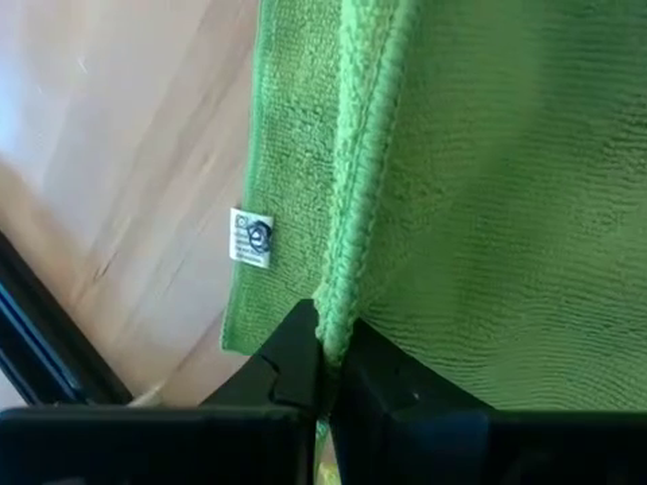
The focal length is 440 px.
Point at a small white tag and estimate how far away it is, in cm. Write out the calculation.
Location: (251, 227)
Opposite edges: (247, 263), (252, 213)
Size in pixels = √((252 - 247)² + (263 - 213)²) = 50 px
Physical size ≈ 2.0 cm
Depth = focal length · physical size / size in pixels = 440 · 2.0 / 50 = 17.6 cm
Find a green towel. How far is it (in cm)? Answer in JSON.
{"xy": [481, 170], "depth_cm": 11.7}
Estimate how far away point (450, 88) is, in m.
0.112
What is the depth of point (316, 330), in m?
0.087
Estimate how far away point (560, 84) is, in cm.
10.5
